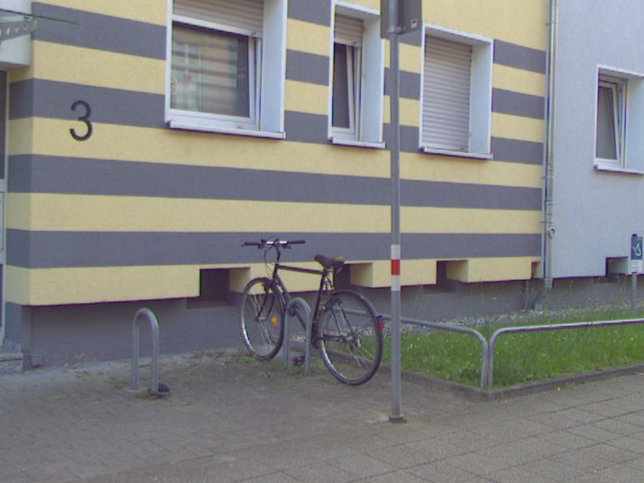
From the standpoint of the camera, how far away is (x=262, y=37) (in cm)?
827

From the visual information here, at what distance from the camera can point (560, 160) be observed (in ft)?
36.9

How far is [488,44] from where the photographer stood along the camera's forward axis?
10222 mm

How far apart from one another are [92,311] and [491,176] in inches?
206

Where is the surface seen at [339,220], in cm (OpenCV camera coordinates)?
(17, -20, 863)

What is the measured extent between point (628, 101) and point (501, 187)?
3491 mm

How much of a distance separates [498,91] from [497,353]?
13.6ft

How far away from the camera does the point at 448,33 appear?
32.8 feet

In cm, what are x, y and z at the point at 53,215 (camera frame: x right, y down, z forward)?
(-207, -19, 661)

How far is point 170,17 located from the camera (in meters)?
7.20

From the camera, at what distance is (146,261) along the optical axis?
7.14 m

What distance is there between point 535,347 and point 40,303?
14.0ft

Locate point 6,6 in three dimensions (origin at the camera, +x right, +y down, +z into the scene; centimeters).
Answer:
(-205, -147, 553)

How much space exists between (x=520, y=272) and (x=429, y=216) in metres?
1.80

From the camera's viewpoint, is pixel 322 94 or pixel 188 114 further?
pixel 322 94

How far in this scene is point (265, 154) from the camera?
797 centimetres

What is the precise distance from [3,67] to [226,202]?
2151 mm

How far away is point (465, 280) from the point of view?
10253 mm

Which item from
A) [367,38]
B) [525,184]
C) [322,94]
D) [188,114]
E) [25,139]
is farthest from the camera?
[525,184]

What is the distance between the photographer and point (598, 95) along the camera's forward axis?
38.2 ft

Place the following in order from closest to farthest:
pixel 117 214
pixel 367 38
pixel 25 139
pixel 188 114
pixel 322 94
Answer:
pixel 25 139, pixel 117 214, pixel 188 114, pixel 322 94, pixel 367 38

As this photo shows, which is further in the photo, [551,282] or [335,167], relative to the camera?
[551,282]

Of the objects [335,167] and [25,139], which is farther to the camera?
[335,167]
